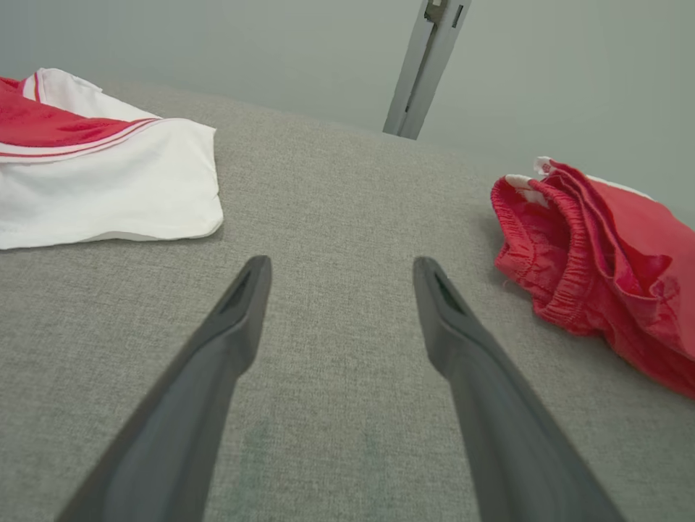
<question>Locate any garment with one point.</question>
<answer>x=628, y=268</answer>
